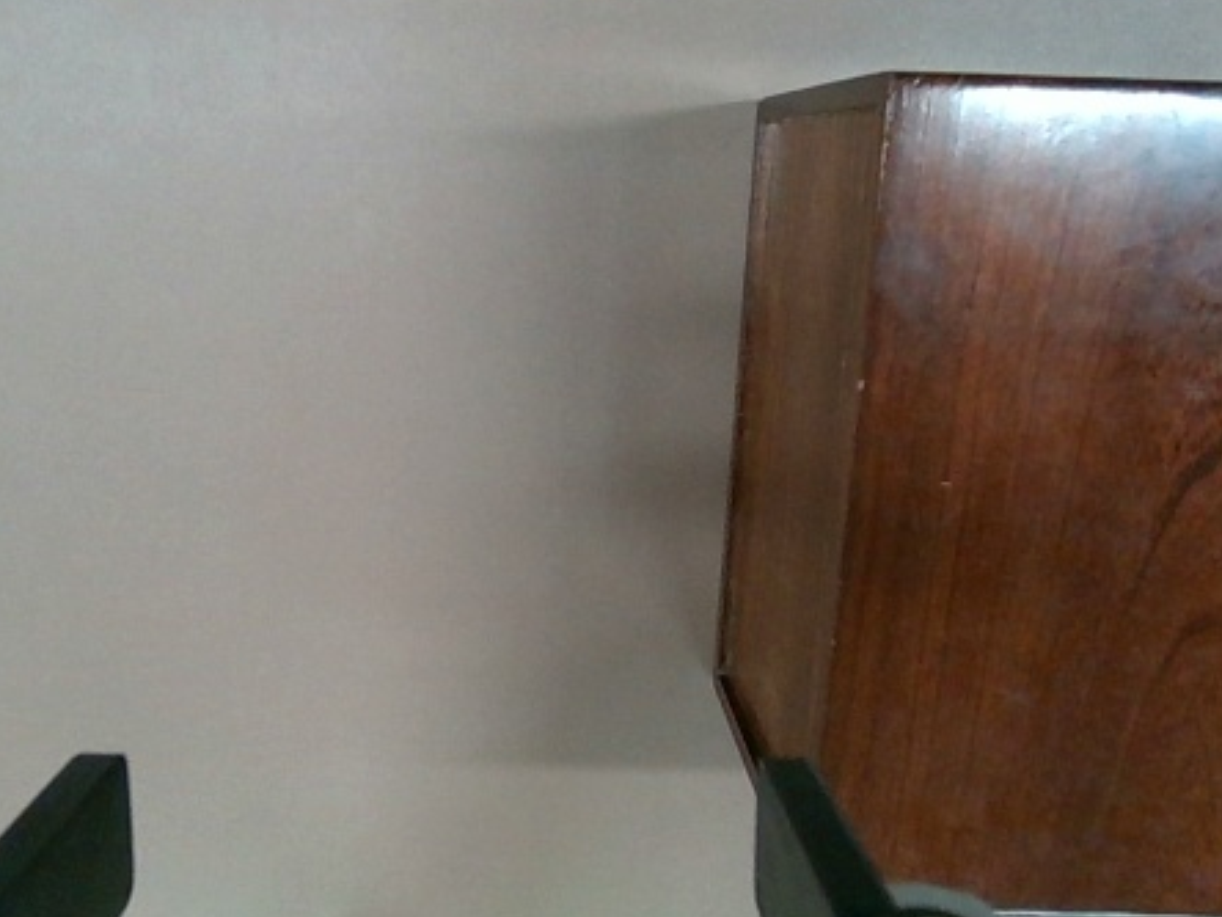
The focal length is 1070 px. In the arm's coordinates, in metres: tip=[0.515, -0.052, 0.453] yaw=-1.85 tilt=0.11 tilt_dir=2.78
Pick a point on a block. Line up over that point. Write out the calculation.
Block: at (1055, 585)
Going straight down, the gripper lands at: (498, 364)
Gap right in the image ≈ 0.223 m
Gap up in the image ≈ -0.061 m
Image right, in the arm's axes = (cos(yaw), sin(yaw)) = (cos(-1.85), sin(-1.85)) = (-0.276, -0.961)
Image up, in the arm's axes = (-sin(yaw), cos(yaw)) = (0.961, -0.276)
Move = gap right * image right + gap up * image up = 0.223 * (-0.276, -0.961) + (-0.061) * (0.961, -0.276) = (-0.120, -0.197) m
Target = tip + move = (0.515, -0.052) + (-0.120, -0.197) = (0.395, -0.249) m
Length of the move = sqrt((-0.120)^2 + (-0.197)^2) = 0.231 m
Lined up before the move (within 0.02 m)? 0.231 >= 0.02, so no
